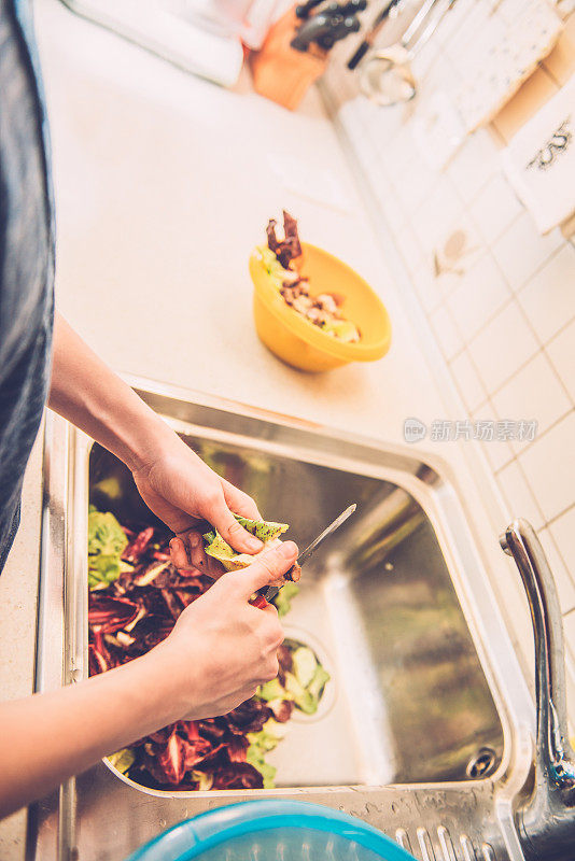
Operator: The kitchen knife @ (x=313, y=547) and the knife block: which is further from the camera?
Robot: The knife block.
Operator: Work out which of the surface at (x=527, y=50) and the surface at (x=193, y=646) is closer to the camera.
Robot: The surface at (x=193, y=646).
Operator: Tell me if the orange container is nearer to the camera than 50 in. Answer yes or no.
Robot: Yes.
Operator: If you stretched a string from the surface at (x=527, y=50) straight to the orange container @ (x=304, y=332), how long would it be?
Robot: 21.4 in.
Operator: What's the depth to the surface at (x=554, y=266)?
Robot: 32.0 in.
